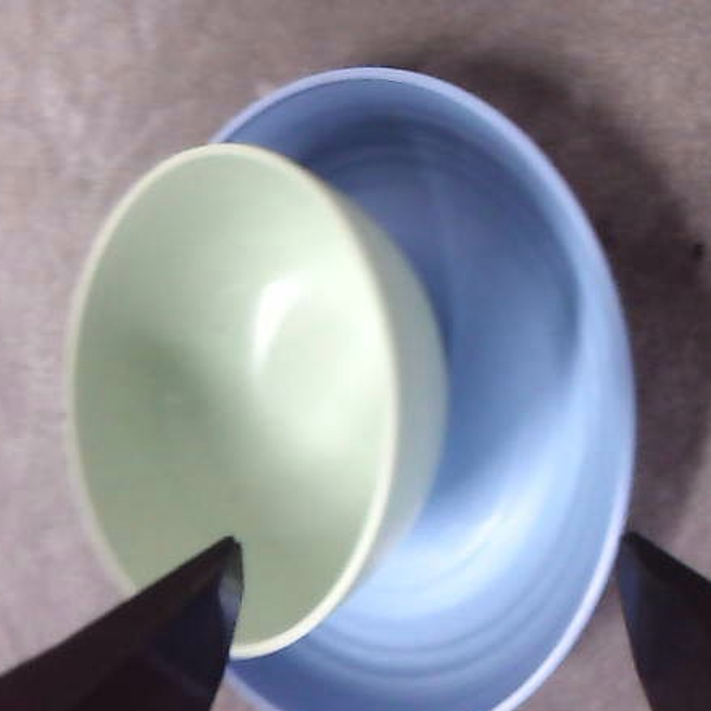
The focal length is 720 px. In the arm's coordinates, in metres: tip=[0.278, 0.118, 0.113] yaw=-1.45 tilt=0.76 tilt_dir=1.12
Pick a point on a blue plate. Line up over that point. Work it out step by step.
Blue plate: pixel (469, 613)
Spot straight below the gripper: (610, 510)
Offset right in the picture ≈ -0.049 m
Offset up in the picture ≈ -0.037 m
Picture right, in the arm's axes = (cos(yaw), sin(yaw)) = (cos(-1.45), sin(-1.45)) = (0.121, -0.993)
Picture up, in the arm's axes = (-sin(yaw), cos(yaw)) = (0.993, 0.121)
Move = offset right * picture right + offset up * picture up = -0.049 * (0.121, -0.993) + (-0.037) * (0.993, 0.121) = (-0.043, 0.044) m
Target = tip + move = (0.278, 0.118) + (-0.043, 0.044) = (0.235, 0.162) m
Length of the move = sqrt((-0.043)^2 + 0.044^2) = 0.062 m
Lined up before the move (within 0.02 m)? 0.062 >= 0.02, so no
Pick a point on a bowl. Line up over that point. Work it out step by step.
Bowl: pixel (258, 379)
Spot straight below the gripper: (610, 510)
Offset right in the picture ≈ -0.136 m
Offset up in the picture ≈ 0.033 m
Picture right, in the arm's axes = (cos(yaw), sin(yaw)) = (cos(-1.45), sin(-1.45)) = (0.121, -0.993)
Picture up, in the arm's axes = (-sin(yaw), cos(yaw)) = (0.993, 0.121)
Move = offset right * picture right + offset up * picture up = -0.136 * (0.121, -0.993) + 0.033 * (0.993, 0.121) = (0.016, 0.139) m
Target = tip + move = (0.278, 0.118) + (0.016, 0.139) = (0.294, 0.257) m
Length of the move = sqrt(0.016^2 + 0.139^2) = 0.140 m
Lined up before the move (within 0.02 m)? 0.140 >= 0.02, so no
